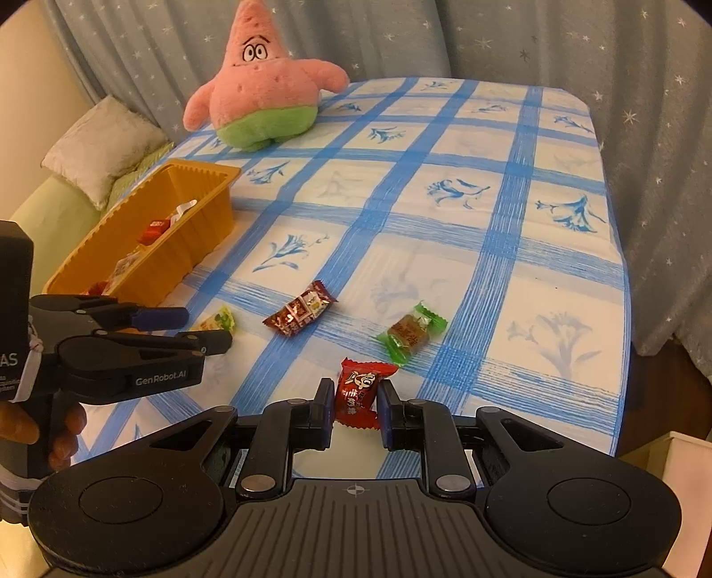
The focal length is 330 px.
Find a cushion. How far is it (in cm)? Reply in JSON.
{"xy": [110, 139], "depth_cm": 90.4}
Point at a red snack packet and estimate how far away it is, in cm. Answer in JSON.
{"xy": [359, 380], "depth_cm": 13.9}
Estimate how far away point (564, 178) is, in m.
0.263
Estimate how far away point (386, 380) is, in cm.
13.5
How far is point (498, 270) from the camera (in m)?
0.225
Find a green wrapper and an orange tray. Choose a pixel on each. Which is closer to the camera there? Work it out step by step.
Green wrapper: at (416, 328), depth ~ 20.0 cm
Orange tray: at (176, 183), depth ~ 39.6 cm
Comparison: 20.0 < 39.6
Answer: green wrapper
